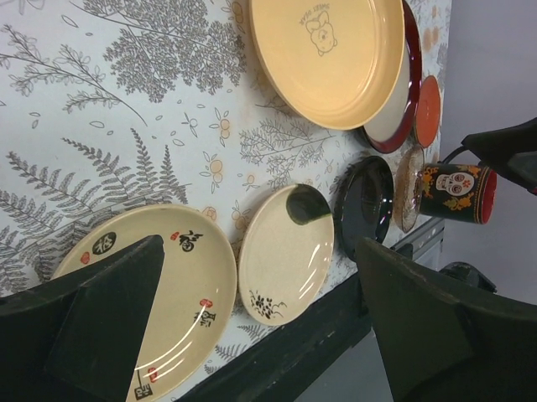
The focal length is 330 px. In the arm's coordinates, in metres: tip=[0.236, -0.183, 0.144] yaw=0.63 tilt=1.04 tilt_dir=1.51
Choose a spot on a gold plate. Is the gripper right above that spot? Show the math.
Gold plate: pixel (331, 56)
Where the gripper would land: (143, 214)
Error right in the picture ≈ 0.204 m
Error up in the picture ≈ 0.141 m
Picture right, in the arm's axes = (cos(yaw), sin(yaw)) = (cos(0.63), sin(0.63)) = (0.808, 0.589)
Picture up, in the arm's axes = (-sin(yaw), cos(yaw)) = (-0.589, 0.808)
Move = error right × picture right + error up × picture up = 0.204 × (0.808, 0.589) + 0.141 × (-0.589, 0.808) = (0.082, 0.234) m
Target = tip + move = (0.236, -0.183) + (0.082, 0.234) = (0.318, 0.051) m
Length of the move = √(0.082² + 0.234²) = 0.248 m
Lined up (within 0.02 m)? 0.248 ≥ 0.02, so no
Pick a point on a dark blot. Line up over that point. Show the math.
Dark blot: pixel (306, 205)
Where the gripper would land: (143, 214)
Error right in the picture ≈ 0.189 m
Error up in the picture ≈ -0.015 m (as if seen from straight overhead; perspective puts the point's pixel above the landing spot)
Picture right, in the arm's axes = (cos(yaw), sin(yaw)) = (cos(0.63), sin(0.63)) = (0.808, 0.589)
Picture up, in the arm's axes = (-sin(yaw), cos(yaw)) = (-0.589, 0.808)
Move = error right × picture right + error up × picture up = 0.189 × (0.808, 0.589) + (-0.015) × (-0.589, 0.808) = (0.162, 0.099) m
Target = tip + move = (0.236, -0.183) + (0.162, 0.099) = (0.398, -0.084) m
Length of the move = √(0.162² + 0.099²) = 0.190 m
Lined up before the move (within 0.02 m)? 0.190 ≥ 0.02, so no
